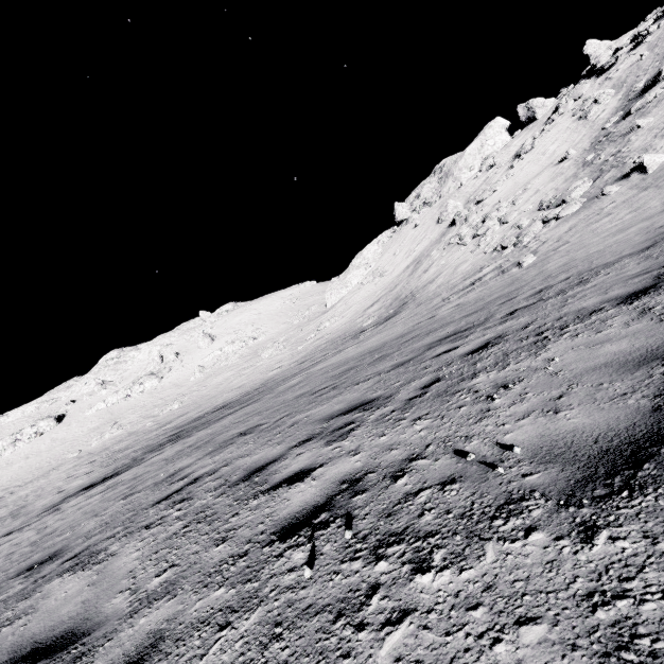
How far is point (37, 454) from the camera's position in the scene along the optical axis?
43478 mm

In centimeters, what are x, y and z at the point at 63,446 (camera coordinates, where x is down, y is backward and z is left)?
(1470, -4335, 3463)

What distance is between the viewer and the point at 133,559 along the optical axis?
3701 mm

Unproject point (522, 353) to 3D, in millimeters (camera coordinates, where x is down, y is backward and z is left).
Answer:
(279, -4335, -2421)

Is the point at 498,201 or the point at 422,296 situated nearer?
the point at 422,296

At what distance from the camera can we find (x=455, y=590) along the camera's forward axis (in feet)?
4.92

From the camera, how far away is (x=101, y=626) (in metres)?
2.65

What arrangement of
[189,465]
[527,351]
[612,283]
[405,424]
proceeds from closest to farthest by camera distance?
1. [405,424]
2. [527,351]
3. [612,283]
4. [189,465]

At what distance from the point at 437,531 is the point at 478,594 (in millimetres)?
491

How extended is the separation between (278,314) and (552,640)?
58386 millimetres

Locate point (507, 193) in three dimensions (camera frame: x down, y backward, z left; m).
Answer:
(-11.85, -29.28, -15.03)

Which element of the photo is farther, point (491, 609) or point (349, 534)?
point (349, 534)

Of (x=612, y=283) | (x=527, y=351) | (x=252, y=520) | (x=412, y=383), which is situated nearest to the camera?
(x=252, y=520)

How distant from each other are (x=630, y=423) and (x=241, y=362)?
1835 inches

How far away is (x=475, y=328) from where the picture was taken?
310 inches

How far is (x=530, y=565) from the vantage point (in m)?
1.45

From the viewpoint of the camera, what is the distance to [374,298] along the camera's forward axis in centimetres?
3731

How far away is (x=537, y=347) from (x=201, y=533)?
4480 millimetres

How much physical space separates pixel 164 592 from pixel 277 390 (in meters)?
14.6

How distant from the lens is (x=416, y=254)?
3919cm

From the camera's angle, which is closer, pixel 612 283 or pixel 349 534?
pixel 349 534

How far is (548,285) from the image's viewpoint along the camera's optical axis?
346 inches

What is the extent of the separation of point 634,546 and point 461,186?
47.3 m
